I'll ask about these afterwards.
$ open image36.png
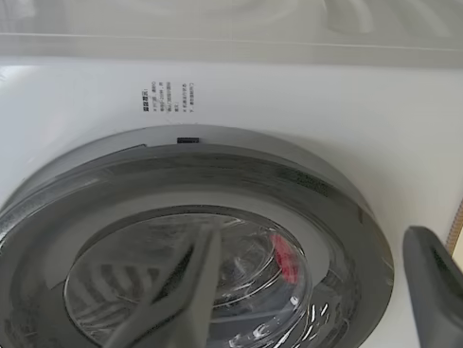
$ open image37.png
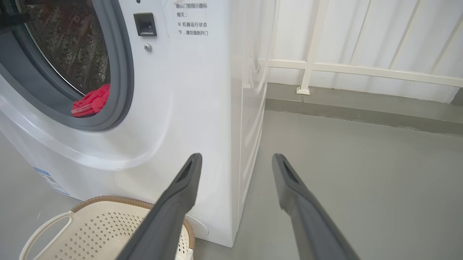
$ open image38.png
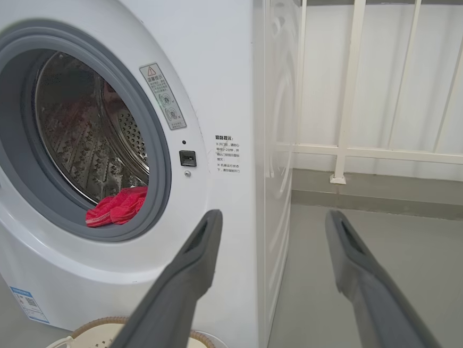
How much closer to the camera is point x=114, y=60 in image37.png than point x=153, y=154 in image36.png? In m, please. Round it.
0.22
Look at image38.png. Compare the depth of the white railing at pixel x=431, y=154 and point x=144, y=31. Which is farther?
white railing at pixel x=431, y=154
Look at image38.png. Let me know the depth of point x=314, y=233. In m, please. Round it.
0.98
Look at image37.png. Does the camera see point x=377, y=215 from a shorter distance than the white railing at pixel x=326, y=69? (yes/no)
Yes.
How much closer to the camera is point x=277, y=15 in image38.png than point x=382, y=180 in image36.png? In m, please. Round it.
0.15
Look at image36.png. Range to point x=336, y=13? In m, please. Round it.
0.59
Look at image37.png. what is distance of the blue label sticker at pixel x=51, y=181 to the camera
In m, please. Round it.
0.50
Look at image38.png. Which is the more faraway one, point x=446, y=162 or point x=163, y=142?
point x=446, y=162
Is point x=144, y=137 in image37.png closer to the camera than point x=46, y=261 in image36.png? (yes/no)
Yes.
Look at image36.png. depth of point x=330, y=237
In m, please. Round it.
0.51
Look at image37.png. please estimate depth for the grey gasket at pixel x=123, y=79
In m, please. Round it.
0.23
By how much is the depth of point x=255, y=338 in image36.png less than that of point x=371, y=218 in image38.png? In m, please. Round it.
0.35
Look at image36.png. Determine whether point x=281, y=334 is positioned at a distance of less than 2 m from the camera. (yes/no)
Yes.
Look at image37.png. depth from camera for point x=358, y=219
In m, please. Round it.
0.51
